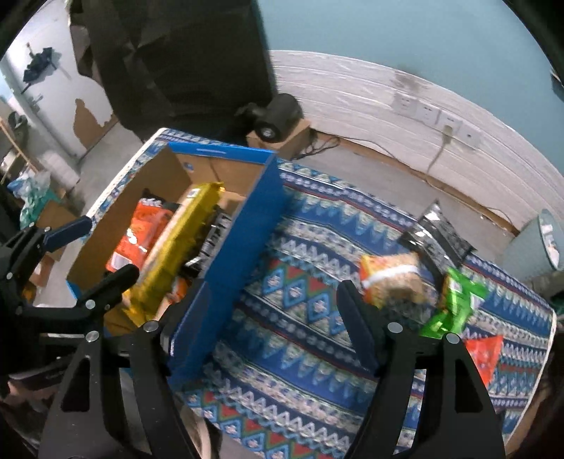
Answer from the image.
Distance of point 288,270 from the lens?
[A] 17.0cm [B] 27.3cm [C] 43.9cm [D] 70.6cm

B

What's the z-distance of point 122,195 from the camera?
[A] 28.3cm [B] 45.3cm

A

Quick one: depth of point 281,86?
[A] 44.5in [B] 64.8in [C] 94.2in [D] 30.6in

D

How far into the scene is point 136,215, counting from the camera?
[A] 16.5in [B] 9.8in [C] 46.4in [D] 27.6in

B

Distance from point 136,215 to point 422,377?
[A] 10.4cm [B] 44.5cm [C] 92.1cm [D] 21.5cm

B

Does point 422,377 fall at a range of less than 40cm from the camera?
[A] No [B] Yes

B

